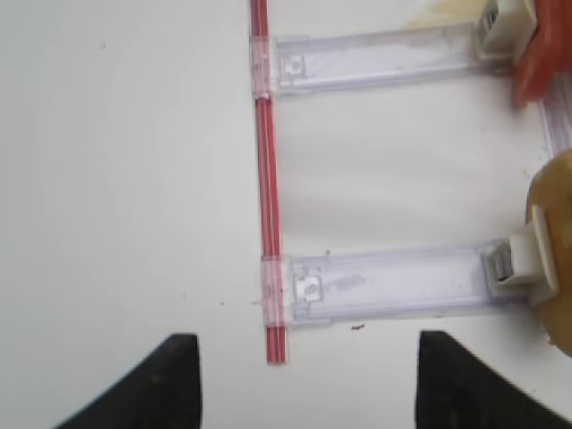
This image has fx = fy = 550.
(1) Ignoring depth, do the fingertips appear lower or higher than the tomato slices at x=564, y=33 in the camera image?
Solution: lower
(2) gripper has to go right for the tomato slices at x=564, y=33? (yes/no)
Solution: yes
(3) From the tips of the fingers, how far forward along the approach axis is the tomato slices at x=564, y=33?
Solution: 19.2 centimetres
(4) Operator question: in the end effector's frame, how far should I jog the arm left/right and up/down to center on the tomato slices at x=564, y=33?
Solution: right: 13.0 centimetres, then up: 6.7 centimetres
